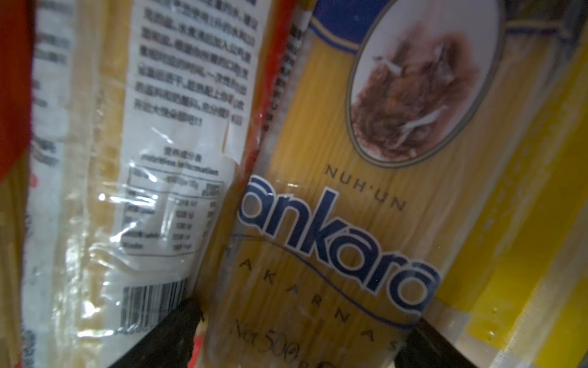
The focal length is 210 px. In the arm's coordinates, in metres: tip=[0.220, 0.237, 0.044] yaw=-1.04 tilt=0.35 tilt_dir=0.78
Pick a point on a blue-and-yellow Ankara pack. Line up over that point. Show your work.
Blue-and-yellow Ankara pack: at (334, 222)
Spot straight below the gripper: (292, 306)
Offset right in the picture ≈ 0.016 m
Offset up in the picture ≈ 0.043 m
Picture right, in the arm's axes = (cos(yaw), sin(yaw)) = (cos(-1.04), sin(-1.04)) = (0.506, -0.862)
Picture up, in the arm's axes = (-sin(yaw), cos(yaw)) = (0.862, 0.506)
Move = offset right × picture right + offset up × picture up = 0.016 × (0.506, -0.862) + 0.043 × (0.862, 0.506) = (0.045, 0.008) m
New position = tip + move = (0.220, 0.237) + (0.045, 0.008) = (0.265, 0.245) m
Distance to move = √(0.045² + 0.008²) = 0.046 m
Lined up already (within 0.02 m)? 0.046 ≥ 0.02, so no
